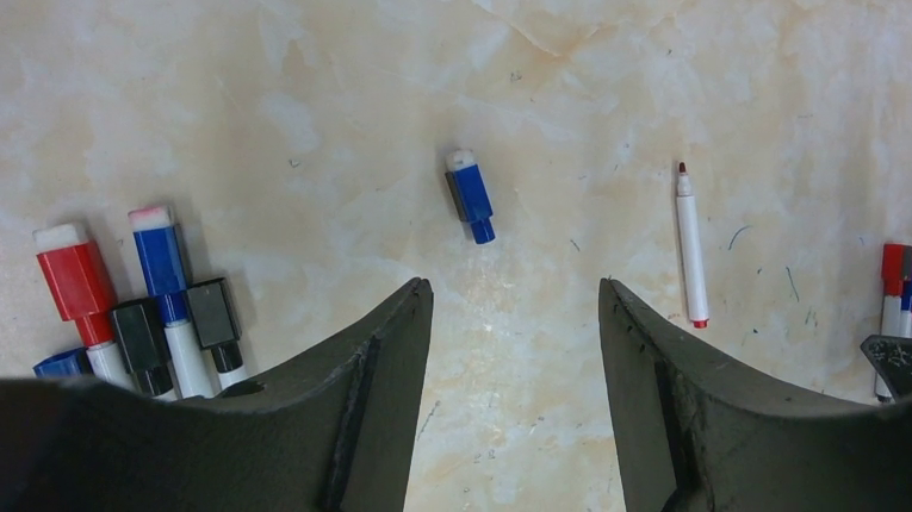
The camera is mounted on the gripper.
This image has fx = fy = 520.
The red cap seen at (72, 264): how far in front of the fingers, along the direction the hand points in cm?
~1.4 centimetres
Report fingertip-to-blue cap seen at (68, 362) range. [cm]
~15.1 centimetres
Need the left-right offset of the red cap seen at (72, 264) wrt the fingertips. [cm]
14.3 centimetres left
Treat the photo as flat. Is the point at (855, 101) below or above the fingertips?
above
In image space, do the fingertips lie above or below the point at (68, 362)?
above
